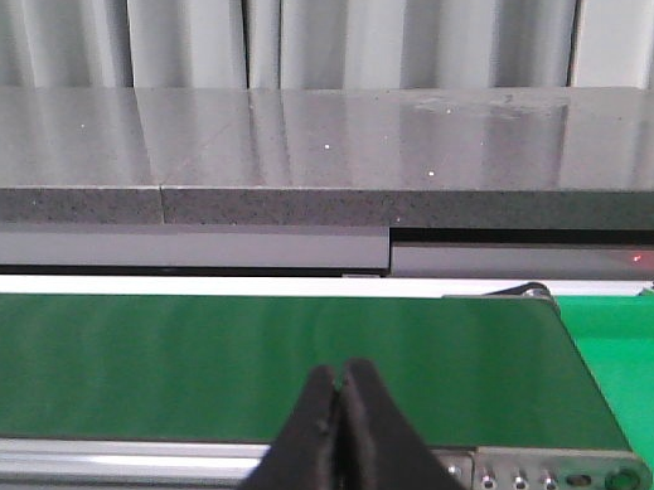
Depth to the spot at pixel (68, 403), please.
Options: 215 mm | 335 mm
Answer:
335 mm
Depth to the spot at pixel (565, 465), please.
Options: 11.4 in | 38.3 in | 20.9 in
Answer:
11.4 in
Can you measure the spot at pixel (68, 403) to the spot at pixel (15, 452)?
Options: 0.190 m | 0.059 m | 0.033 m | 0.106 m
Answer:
0.033 m
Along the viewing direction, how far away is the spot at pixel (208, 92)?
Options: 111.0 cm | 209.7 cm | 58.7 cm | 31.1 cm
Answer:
111.0 cm
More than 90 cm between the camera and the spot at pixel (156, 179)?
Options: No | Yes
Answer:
No
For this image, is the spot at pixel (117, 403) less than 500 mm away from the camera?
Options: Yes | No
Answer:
Yes
